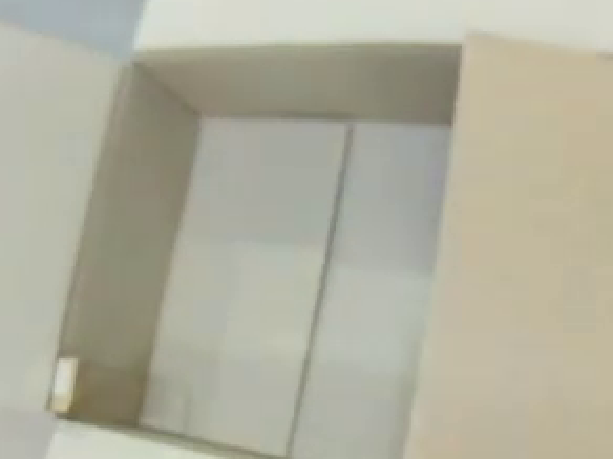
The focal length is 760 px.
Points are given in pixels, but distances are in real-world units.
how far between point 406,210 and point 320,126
Roughly 11 cm in a straight line.
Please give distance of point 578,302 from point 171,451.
27 cm
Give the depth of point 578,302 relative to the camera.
The camera is 37 cm from point 578,302.
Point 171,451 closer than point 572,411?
No.
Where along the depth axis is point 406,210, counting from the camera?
56 cm or so.
